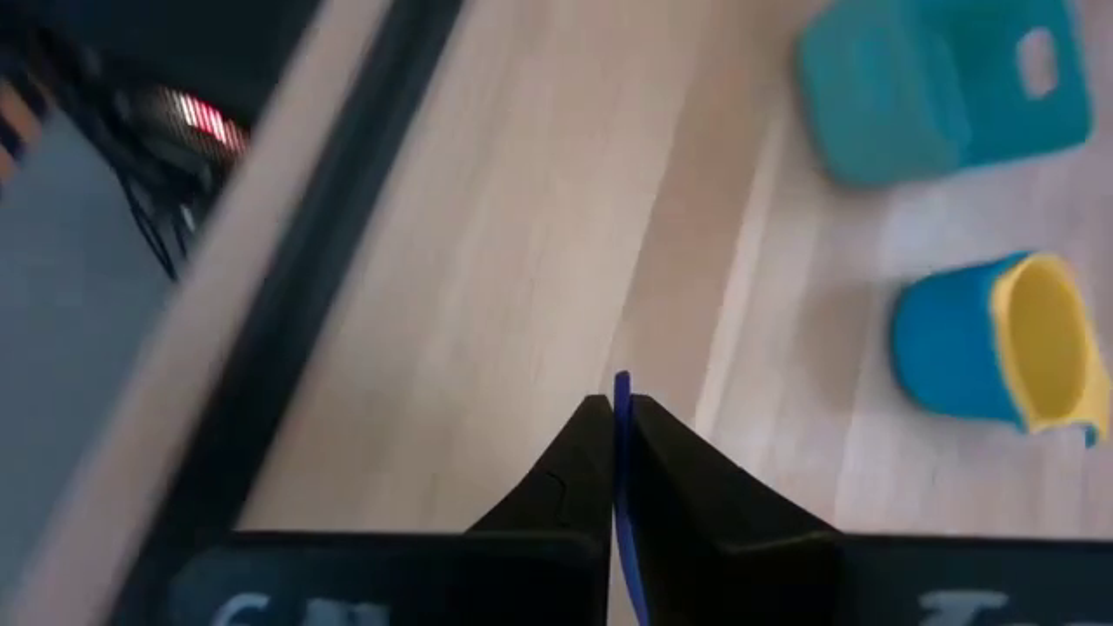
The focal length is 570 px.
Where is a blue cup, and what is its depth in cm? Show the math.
Position in the image: (948, 339)
Endpoints: (999, 259), (999, 421)
Size in pixels = 421 - 259 = 162 px
Real size: about 7.5 cm
Distance = focal length * real size / size in pixels = 570 * 7.5 / 162 = 26.4 cm
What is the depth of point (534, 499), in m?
0.065
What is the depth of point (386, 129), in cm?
17.9
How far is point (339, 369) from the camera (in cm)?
16.8
